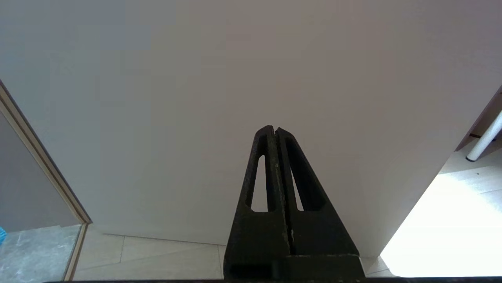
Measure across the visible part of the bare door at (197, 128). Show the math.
Physical size ≈ 91.1 cm
Endpoints: (33, 128), (469, 128)
Size in the image = 469 - 33 = 436 px
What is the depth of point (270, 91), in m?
0.472
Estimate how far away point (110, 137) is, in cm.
58.6
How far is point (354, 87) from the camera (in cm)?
44.8
